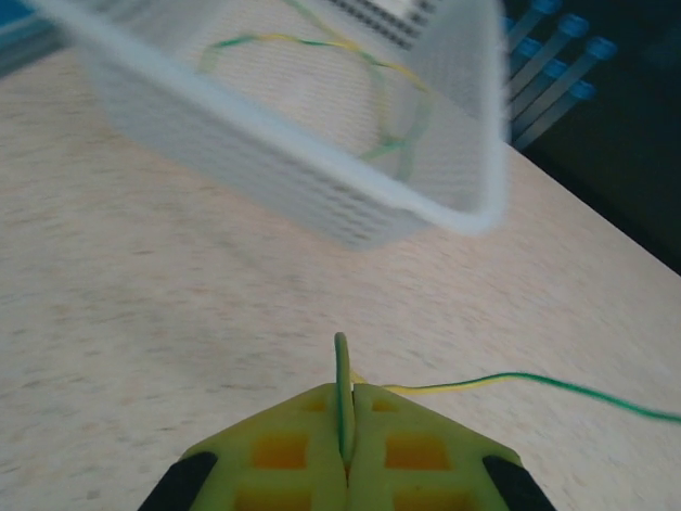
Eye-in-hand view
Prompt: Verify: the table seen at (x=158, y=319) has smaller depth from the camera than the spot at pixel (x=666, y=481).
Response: yes

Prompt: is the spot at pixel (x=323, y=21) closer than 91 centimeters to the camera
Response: yes

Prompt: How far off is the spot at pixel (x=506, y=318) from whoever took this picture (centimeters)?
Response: about 35.0 centimeters

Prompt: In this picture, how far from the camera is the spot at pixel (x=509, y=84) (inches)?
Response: about 18.6 inches

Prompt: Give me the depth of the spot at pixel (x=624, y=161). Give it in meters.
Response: about 0.484 meters

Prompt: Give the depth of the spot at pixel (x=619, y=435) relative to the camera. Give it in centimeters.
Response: about 34.2 centimeters

